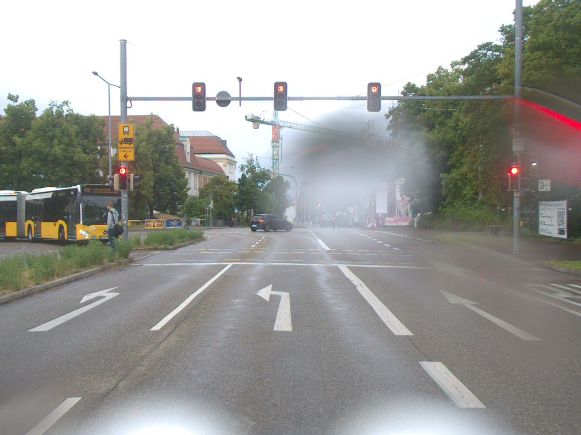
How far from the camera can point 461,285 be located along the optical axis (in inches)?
525

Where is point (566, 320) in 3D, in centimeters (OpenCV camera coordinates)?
(421, 149, 932)

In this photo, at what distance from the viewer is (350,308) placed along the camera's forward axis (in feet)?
32.6

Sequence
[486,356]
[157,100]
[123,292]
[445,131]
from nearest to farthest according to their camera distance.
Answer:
[486,356]
[123,292]
[157,100]
[445,131]

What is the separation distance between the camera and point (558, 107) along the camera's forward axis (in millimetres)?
24190

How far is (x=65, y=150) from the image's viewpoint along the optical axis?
216 feet

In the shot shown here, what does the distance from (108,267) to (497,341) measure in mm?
11848

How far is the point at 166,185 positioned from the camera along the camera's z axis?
244 ft

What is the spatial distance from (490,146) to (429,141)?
21.4 metres

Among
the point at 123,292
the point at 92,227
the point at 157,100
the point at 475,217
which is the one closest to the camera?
the point at 123,292

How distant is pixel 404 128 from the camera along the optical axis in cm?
6071

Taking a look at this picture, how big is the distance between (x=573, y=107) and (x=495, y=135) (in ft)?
23.9

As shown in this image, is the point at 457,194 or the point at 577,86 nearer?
the point at 577,86

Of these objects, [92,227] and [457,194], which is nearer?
[92,227]

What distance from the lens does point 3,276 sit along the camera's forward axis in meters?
11.8

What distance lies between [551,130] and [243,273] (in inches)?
698

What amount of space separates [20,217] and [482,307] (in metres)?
34.0

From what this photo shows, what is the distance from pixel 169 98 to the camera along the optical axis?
23202 millimetres

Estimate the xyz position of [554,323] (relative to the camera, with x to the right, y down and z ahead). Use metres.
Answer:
(3.89, 1.49, 8.99)

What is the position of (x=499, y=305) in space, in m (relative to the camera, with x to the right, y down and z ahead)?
(3.58, 1.44, 10.45)

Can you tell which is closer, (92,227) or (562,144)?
(562,144)

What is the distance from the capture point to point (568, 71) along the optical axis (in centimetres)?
2394

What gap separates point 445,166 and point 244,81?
35.0m
